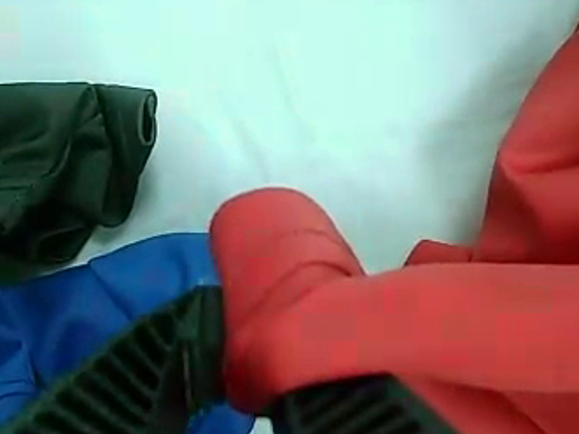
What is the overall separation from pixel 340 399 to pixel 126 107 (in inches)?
7.43

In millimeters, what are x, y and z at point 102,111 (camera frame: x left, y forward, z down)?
(66, 278, -38)

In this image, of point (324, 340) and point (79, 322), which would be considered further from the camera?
point (79, 322)

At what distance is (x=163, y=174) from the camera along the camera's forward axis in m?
0.29

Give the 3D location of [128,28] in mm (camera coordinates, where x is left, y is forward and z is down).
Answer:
(60, 294, -71)

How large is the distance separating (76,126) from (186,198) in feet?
0.15

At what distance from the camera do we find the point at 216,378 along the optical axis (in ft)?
0.40

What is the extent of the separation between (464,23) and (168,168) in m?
0.12

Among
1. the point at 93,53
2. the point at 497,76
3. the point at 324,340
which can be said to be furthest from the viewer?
the point at 93,53

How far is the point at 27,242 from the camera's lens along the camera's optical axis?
0.931 ft

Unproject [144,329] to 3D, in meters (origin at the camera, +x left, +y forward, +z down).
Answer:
(0.022, 0.119, 0.017)

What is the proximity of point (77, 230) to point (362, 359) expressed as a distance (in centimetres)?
20.0

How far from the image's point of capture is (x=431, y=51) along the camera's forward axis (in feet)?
0.85

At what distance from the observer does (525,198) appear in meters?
0.21

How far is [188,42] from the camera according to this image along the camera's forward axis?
0.940 ft

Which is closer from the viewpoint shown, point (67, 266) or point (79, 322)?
point (79, 322)

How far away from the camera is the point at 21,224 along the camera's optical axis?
0.27 meters

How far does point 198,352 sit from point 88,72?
20.5 cm

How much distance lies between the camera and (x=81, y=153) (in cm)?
27.7

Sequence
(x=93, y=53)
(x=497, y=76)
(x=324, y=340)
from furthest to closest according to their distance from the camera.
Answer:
(x=93, y=53), (x=497, y=76), (x=324, y=340)

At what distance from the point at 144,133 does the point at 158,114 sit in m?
0.03

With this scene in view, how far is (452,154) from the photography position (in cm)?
25.8
